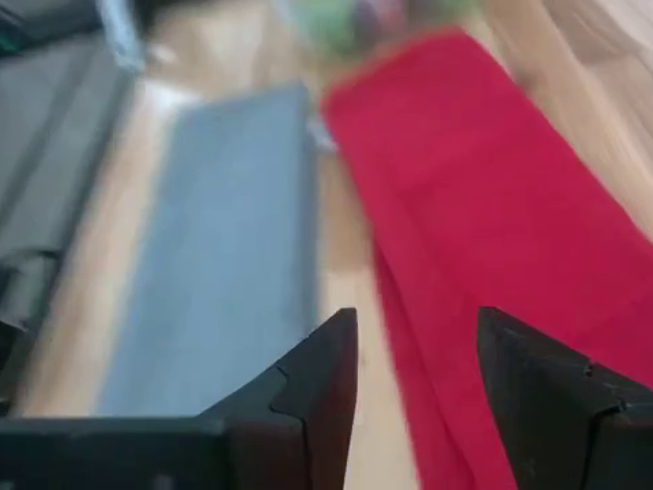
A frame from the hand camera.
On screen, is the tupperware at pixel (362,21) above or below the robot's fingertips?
above

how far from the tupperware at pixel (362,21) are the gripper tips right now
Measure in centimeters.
28.7

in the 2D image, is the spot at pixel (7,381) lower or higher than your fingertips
lower

